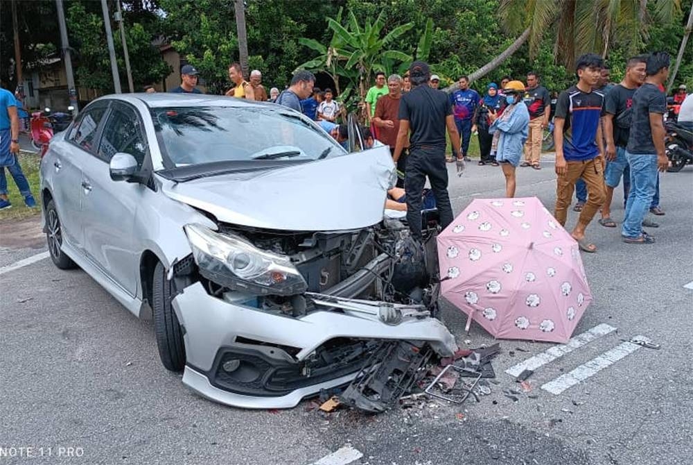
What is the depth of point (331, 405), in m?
3.094
